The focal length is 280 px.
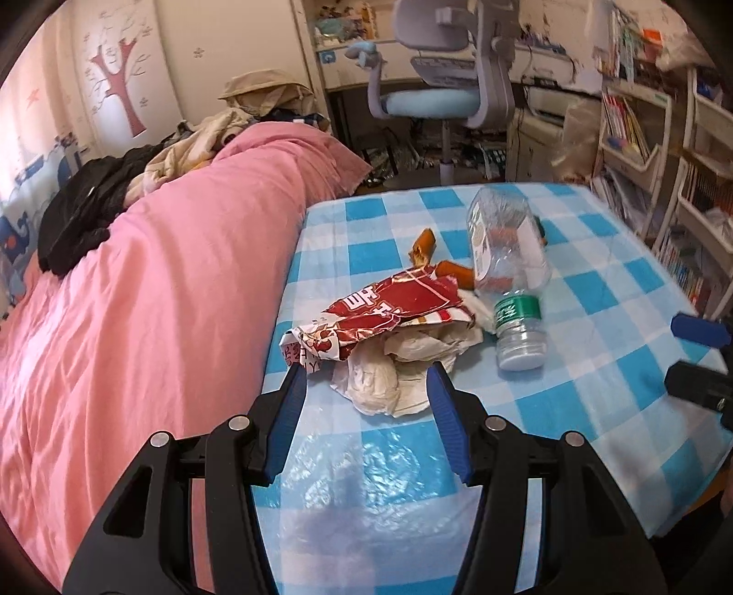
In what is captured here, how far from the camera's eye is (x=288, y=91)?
83.6cm

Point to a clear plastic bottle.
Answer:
(509, 256)

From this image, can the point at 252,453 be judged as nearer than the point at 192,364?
Yes

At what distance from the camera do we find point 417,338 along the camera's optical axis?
0.192 metres

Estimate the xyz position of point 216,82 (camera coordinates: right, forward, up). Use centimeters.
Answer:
(-65.7, 83.9, 95.5)

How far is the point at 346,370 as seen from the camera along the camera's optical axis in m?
0.207

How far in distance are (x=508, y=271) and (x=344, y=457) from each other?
185 mm

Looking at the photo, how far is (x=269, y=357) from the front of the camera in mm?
241

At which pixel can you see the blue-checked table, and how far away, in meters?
(367, 481), 0.157 meters

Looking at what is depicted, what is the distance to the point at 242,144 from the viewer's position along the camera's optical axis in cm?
60.3

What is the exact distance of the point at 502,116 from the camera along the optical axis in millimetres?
540

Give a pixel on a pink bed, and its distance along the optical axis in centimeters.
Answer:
[138, 284], 27.6 centimeters

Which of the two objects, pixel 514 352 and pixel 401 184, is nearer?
pixel 514 352

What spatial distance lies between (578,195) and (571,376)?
371 millimetres

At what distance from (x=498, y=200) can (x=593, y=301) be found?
0.150 metres

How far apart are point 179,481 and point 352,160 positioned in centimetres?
82.1

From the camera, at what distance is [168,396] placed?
0.552ft

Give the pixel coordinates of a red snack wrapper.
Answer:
(390, 307)

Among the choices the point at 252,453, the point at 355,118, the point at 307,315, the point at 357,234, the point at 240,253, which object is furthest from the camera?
the point at 355,118

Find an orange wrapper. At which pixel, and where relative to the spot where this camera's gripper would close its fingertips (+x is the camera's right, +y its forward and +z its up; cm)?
[424,245], offset (6.6, 17.3, 9.3)

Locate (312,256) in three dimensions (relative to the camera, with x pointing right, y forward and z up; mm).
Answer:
(-64, 339, 51)

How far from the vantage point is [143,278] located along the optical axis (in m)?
0.282
